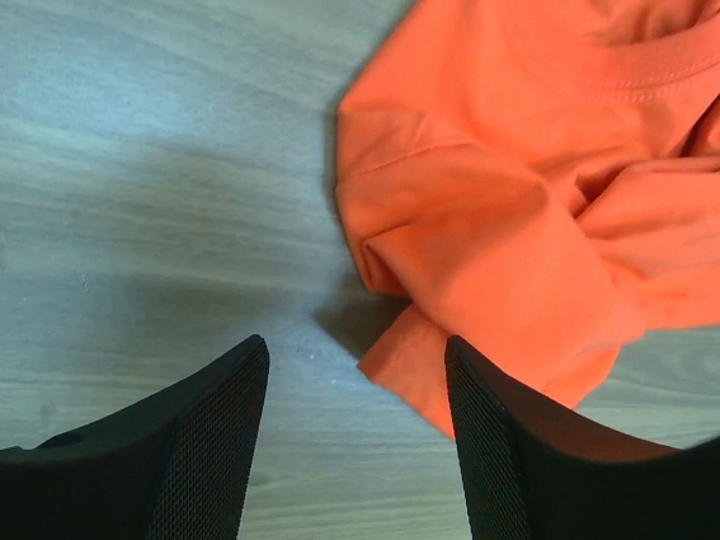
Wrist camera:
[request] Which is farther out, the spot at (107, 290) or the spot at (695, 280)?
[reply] spot at (695, 280)
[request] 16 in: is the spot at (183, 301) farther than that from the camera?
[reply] no
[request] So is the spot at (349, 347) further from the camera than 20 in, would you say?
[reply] no
